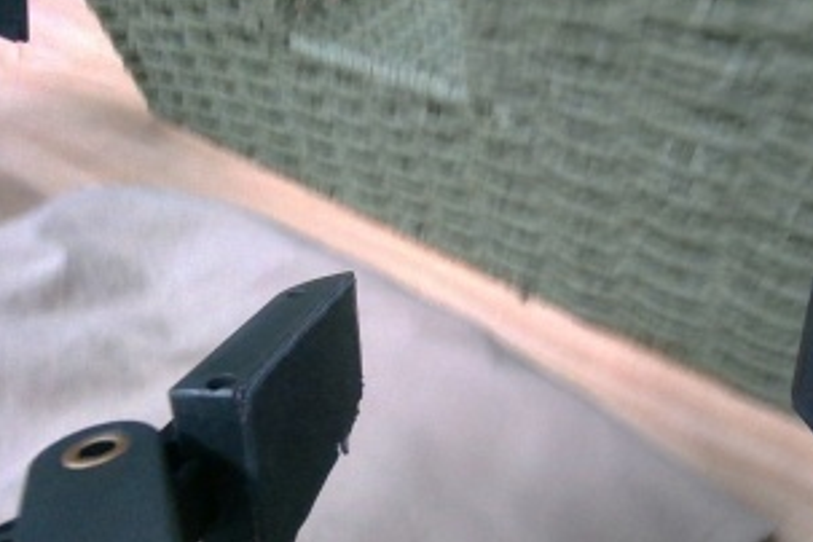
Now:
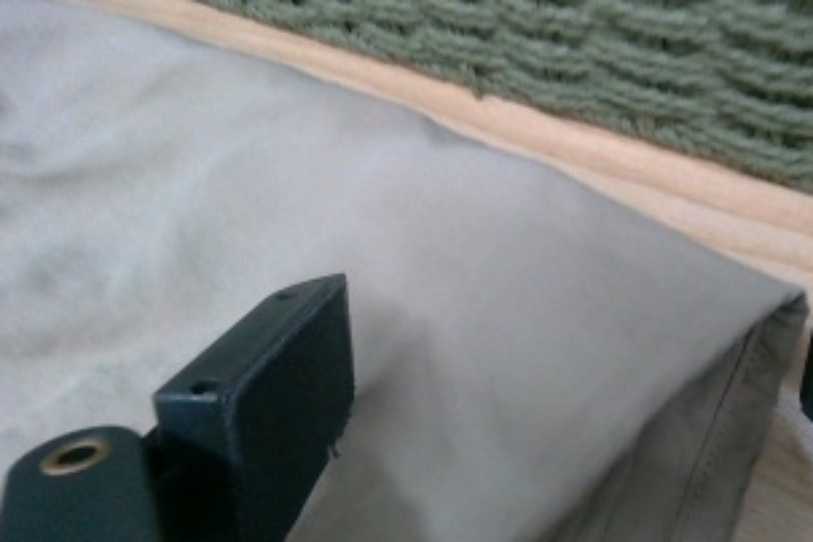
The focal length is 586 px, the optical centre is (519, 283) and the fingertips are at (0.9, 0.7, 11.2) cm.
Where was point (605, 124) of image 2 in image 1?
[626, 339]
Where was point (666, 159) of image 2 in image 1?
[672, 377]
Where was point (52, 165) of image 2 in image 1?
[181, 342]
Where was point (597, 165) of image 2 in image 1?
[618, 374]
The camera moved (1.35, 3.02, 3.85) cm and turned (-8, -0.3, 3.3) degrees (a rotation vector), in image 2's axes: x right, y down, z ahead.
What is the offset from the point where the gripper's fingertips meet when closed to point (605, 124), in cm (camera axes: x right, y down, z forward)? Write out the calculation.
In image 1: (626, 339)
Lens distortion: small
Corrected for the turn = (626, 339) rotated by (8, 0.3, -3.3) degrees = (630, 251)
Parallax in y = 251 − 124 = 127 px
Pixels from centre = 251 − 283 = -32 px
Depth = (focal length × move down − pixels from centre × move ahead) ÷ parallax = (586 × 3.02 − (-32) × 3.85) ÷ 127 = (1769.72 − (-123.2)) ÷ 127 = 1892.92 ÷ 127 = 14.9 cm
Right of the camera = (x − centre x) × depth ÷ focal length = (605 − 519) × 14.9 ÷ 586 = 2.2 cm
Down from the camera = (y − centre y) × depth ÷ focal length = (124 − 283) × 14.9 ÷ 586 = -4.0 cm
Offset = (right, down, depth) − fingertips = (2.2, -4.0, 14.9) − (0.9, 0.7, 11.2) = (1.3, -4.7, 3.7) cm
If I closed now, would that point be between the fingertips? no
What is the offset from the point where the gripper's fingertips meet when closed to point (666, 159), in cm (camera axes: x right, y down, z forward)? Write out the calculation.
In image 1: (672, 377)
Lens distortion: small
Corrected for the turn = (672, 377) rotated by (8, 0.3, -3.3) degrees = (676, 286)
Parallax in y = 286 − 159 = 127 px
Pixels from centre = 286 − 283 = 3 px
Depth = (focal length × move down − pixels from centre × move ahead) ÷ parallax = (586 × 3.02 − 3 × 3.85) ÷ 127 = (1769.72 − 11.55) ÷ 127 = 1758.17 ÷ 127 = 13.8 cm
Right of the camera = (x − centre x) × depth ÷ focal length = (666 − 519) × 13.8 ÷ 586 = 3.5 cm
Down from the camera = (y − centre y) × depth ÷ focal length = (159 − 283) × 13.8 ÷ 586 = -2.9 cm
Offset = (right, down, depth) − fingertips = (3.5, -2.9, 13.8) − (0.9, 0.7, 11.2) = (2.6, -3.6, 2.6) cm
If I closed now, would that point be between the fingertips? no
